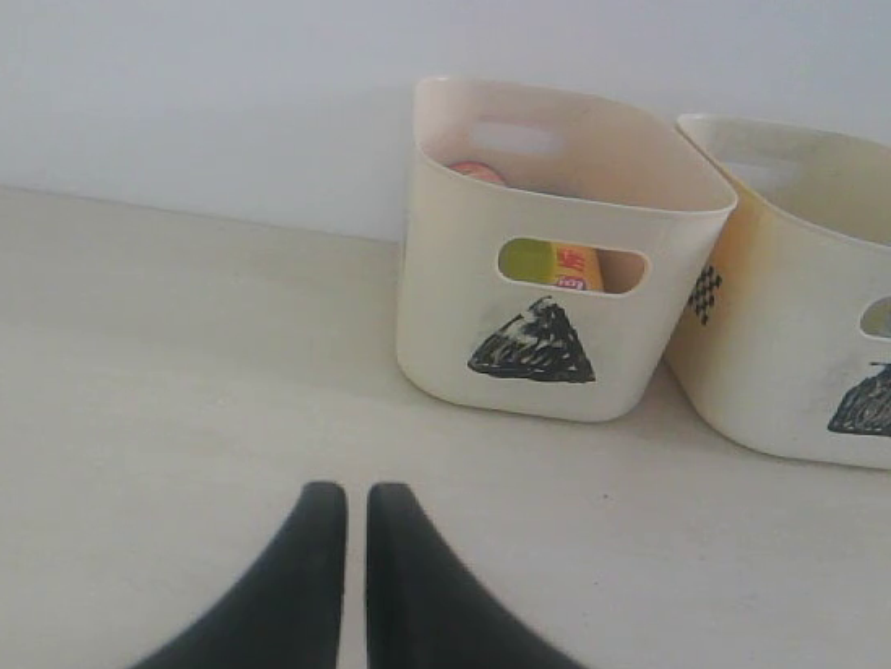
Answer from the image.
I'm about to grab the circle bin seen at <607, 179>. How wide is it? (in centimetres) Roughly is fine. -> Just about 16 centimetres.
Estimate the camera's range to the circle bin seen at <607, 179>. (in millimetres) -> About 602 millimetres from the camera.
